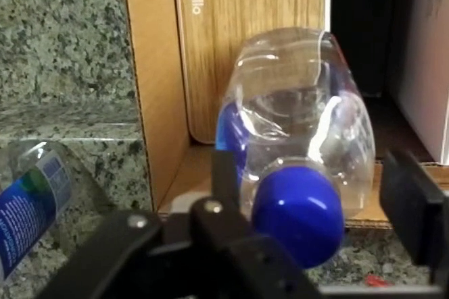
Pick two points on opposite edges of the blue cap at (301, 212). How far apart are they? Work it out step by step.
Real size: about 3.3 cm
Opposite edges: (263, 180), (340, 244)
Apparent size = sqrt((340 - 263)^2 + (244 - 180)^2) = 100 px
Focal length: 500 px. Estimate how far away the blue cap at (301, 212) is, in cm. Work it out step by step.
Distance from the camera = focal length * real size / apparent size = 500 * 3.3 / 100 = 16.5 cm
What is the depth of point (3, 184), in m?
0.361
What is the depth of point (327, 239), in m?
0.159
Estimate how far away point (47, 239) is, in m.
0.457
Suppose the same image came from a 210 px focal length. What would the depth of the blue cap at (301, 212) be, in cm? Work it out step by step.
Distance from the camera = focal length * real size / apparent size = 210 * 3.3 / 100 = 6.9 cm
